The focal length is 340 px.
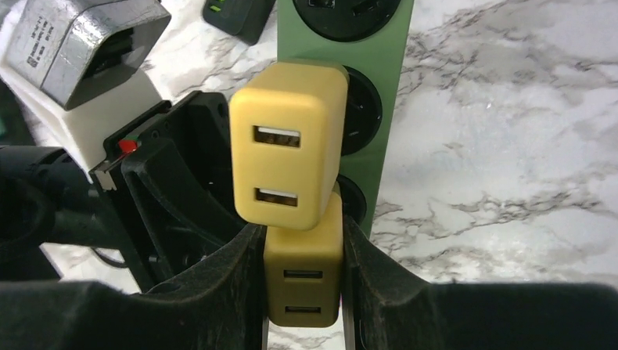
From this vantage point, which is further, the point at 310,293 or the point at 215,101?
the point at 215,101

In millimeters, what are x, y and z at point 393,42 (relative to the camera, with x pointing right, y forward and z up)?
(31, 124, 48)

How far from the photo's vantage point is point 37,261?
210mm

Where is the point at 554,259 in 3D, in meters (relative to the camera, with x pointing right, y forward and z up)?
(0.190, 0.254, -0.065)

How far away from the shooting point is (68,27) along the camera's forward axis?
105 mm

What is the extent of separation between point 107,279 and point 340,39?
0.449 meters

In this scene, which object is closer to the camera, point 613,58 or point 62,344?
point 62,344

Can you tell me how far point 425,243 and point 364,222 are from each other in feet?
0.482

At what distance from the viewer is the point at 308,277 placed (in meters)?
0.113

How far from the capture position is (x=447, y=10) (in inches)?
10.57

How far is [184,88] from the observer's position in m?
0.368

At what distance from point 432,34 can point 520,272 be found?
0.204 m

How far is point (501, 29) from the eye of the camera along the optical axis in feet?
0.839

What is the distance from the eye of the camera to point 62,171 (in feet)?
0.571

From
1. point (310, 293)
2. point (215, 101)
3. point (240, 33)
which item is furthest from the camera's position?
point (240, 33)

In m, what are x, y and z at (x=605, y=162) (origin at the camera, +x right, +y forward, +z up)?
(0.215, 0.238, 0.009)

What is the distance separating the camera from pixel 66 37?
0.107 metres

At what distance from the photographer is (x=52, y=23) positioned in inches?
4.14

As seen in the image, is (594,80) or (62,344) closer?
(62,344)

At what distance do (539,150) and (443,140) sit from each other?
70 mm

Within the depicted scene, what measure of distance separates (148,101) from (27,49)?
0.059 meters

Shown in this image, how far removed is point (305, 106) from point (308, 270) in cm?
5.5

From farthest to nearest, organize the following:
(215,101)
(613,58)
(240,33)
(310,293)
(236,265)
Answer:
(240,33)
(613,58)
(215,101)
(310,293)
(236,265)
